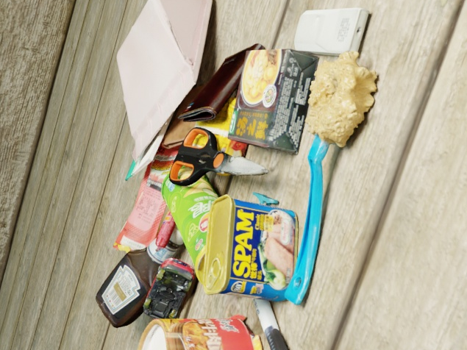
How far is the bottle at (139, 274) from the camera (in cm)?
102.2
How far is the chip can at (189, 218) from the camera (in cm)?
86.8
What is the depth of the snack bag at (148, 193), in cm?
110.6
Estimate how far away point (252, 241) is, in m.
0.681
